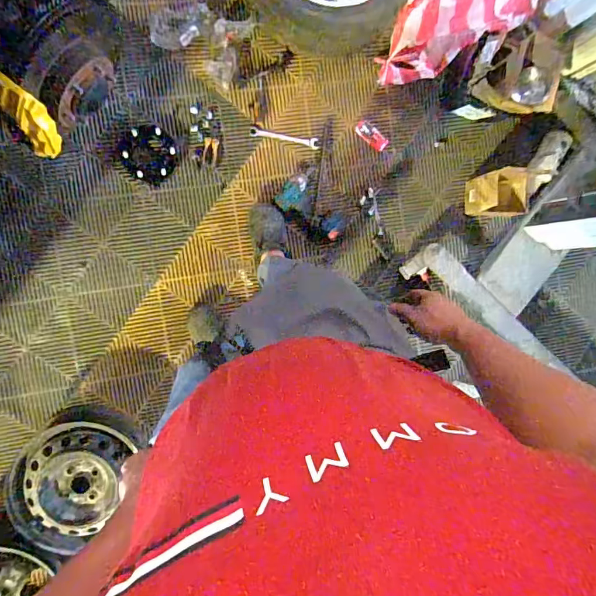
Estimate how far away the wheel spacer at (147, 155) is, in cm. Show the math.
Edges: (115, 153), (180, 153)
Physical span ≈ 19.9 cm
Span in pixels = 180 - 115 = 65 px
Focal length ≈ 440 px
Depth = focal length · physical span / span in pixels = 440 · 19.9 / 65 = 134.7 cm
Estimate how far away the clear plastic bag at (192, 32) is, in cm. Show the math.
Edges: (148, 19), (238, 54)
Physical span ≈ 28.8 cm
Span in pixels = √((238 - 148)² + (54 - 19)²) = 97 px
Depth = focal length · physical span / span in pixels = 440 · 28.8 / 97 = 130.6 cm
